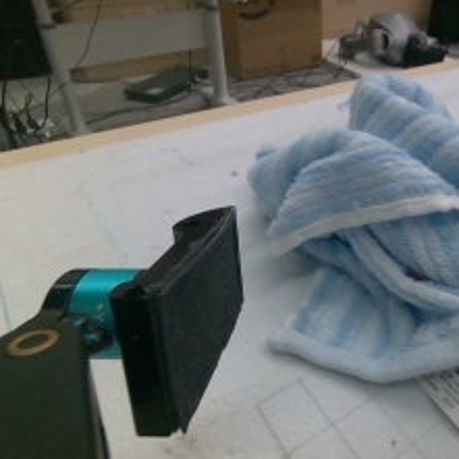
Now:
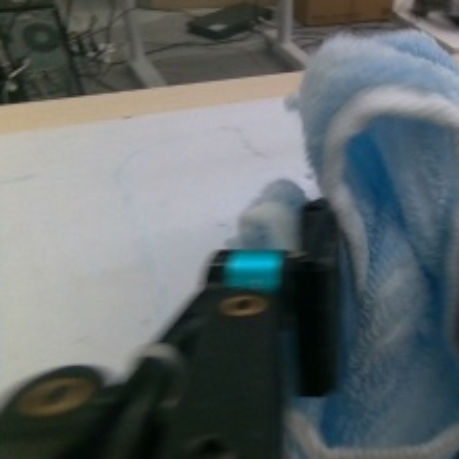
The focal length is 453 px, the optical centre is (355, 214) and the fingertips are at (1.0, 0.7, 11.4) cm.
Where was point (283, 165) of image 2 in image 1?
[212, 167]
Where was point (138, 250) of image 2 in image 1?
[102, 234]
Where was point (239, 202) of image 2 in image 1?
[182, 196]
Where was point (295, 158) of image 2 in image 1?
[221, 163]
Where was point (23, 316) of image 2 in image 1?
[21, 282]
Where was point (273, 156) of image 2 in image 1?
[204, 164]
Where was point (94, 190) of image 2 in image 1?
[62, 202]
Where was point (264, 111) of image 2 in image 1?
[196, 135]
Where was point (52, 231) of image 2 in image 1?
[34, 231]
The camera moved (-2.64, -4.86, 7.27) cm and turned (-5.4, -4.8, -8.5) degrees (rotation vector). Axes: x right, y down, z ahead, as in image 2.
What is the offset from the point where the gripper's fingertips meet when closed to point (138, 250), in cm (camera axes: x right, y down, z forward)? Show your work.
Match in image 1: (102, 234)
Lens distortion: small
Corrected for the turn = (102, 234) rotated by (5.4, 4.8, 8.5) degrees = (152, 158)
Parallax in y = 158 − 250 = -92 px
Pixels from centre = 158 − 214 = -56 px
Depth = (focal length × move down − pixels from centre × move ahead) / parallax = (453 × (-4.86) − (-56) × 7.27) / (-92) = (-2201.58 − (-407.12)) / (-92) = -1794.46 / (-92) = 19.5 cm
Right of the camera = (x − centre x) × depth / focal length = (138 − 355) × 19.5 / 453 = -9.3 cm
Down from the camera = (y − centre y) × depth / focal length = (250 − 214) × 19.5 / 453 = 1.5 cm
Offset = (right, down, depth) − fingertips = (-9.3, 1.5, 19.5) − (1.0, 0.7, 11.4) = (-10.3, 0.8, 8.1) cm
Would the fingertips close on that exact spot? no
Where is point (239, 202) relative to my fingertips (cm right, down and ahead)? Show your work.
Match in image 1: (182, 196)
Lens distortion: small
Corrected for the turn = (182, 196) rotated by (5.4, 4.8, 8.5) degrees = (230, 132)
Parallax in y = 132 − 202 = -70 px
Pixels from centre = 132 − 214 = -82 px
Depth = (focal length × move down − pixels from centre × move ahead) / parallax = (453 × (-4.86) − (-82) × 7.27) / (-70) = (-2201.58 − (-596.14)) / (-70) = -1605.44 / (-70) = 22.9 cm
Right of the camera = (x − centre x) × depth / focal length = (239 − 355) × 22.9 / 453 = -5.9 cm
Down from the camera = (y − centre y) × depth / focal length = (202 − 214) × 22.9 / 453 = -0.6 cm
Offset = (right, down, depth) − fingertips = (-5.9, -0.6, 22.9) − (1.0, 0.7, 11.4) = (-6.9, -1.3, 11.5) cm
Would the fingertips close on that exact spot? no
